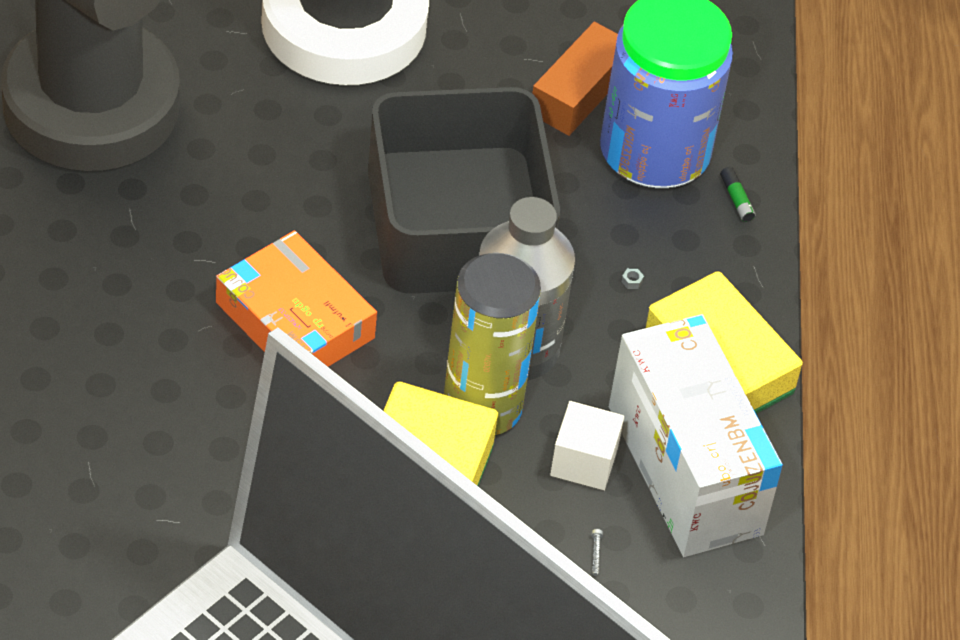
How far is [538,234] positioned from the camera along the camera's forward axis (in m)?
1.97

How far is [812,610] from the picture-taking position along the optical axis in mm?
3107

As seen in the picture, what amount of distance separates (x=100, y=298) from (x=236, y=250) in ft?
0.33

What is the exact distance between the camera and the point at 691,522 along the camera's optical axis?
1957 millimetres

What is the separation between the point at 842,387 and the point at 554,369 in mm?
1259

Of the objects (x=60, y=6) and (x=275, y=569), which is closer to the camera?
(x=275, y=569)

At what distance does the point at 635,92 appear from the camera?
2115mm

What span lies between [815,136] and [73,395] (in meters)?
1.64

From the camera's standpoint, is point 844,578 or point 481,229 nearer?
point 481,229

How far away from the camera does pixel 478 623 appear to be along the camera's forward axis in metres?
1.81

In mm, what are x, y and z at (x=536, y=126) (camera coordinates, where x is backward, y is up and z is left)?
(-2136, 134, -39)

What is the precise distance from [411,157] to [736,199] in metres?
0.23

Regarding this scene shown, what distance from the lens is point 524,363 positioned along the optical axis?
1987 millimetres

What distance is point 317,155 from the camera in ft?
7.15

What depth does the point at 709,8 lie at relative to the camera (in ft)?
6.96

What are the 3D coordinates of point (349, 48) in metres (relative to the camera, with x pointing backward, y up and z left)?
(-2.197, 0.193, 0.093)
